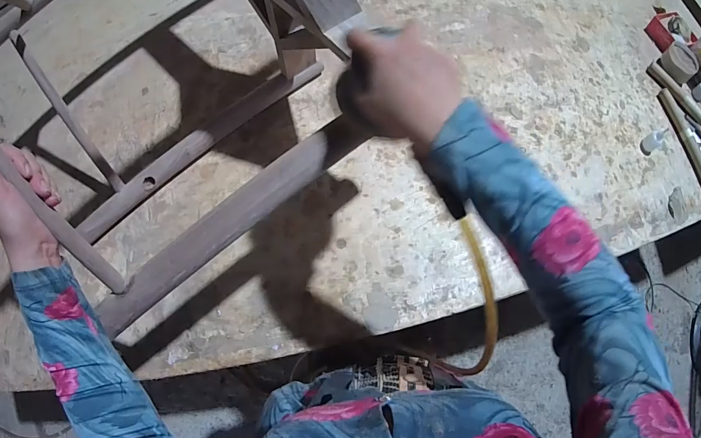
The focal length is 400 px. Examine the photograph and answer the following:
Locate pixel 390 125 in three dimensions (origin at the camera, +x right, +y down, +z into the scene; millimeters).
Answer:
(32, -74, 314)

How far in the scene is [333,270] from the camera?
61.8 centimetres

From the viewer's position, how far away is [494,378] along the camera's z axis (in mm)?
1247

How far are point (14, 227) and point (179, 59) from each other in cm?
59.6

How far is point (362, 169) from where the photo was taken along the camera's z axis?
666mm

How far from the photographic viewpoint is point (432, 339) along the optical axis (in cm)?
124.3

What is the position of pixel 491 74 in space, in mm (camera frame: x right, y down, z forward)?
(287, -290, 735)

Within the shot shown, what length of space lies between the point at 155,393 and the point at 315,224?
42.01 inches

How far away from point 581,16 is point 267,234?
3.036 feet

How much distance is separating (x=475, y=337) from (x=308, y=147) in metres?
1.157

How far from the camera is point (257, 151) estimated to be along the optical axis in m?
0.682

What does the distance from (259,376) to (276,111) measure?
90.0 cm

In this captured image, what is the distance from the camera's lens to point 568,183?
668 mm

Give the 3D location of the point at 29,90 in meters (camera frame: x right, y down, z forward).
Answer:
(-0.780, -0.323, 0.711)

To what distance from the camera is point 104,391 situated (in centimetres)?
27.9

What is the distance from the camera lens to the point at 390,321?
59.6cm

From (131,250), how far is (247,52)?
44.3 centimetres

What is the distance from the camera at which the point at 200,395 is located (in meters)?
1.202
